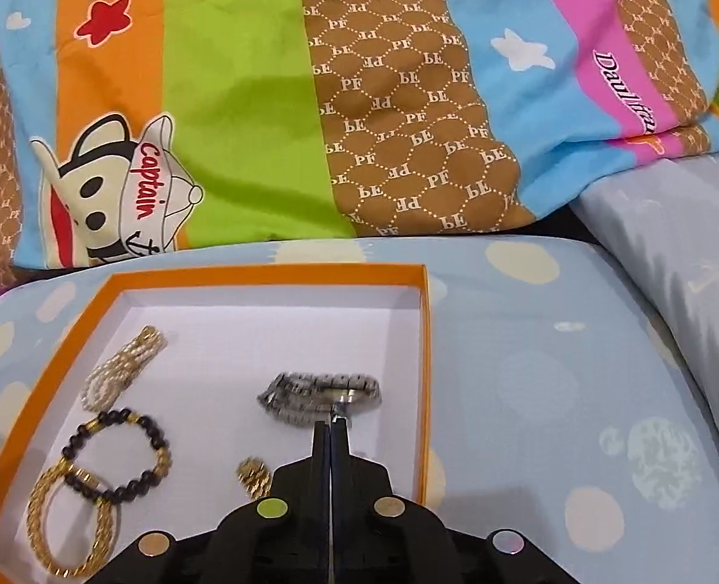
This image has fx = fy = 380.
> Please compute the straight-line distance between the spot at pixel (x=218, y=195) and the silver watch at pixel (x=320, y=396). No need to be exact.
Approximately 9 inches.
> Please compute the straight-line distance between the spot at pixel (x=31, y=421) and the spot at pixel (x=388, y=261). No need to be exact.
Approximately 9 inches.
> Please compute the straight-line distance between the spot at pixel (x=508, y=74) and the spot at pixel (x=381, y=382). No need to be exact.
Approximately 12 inches.
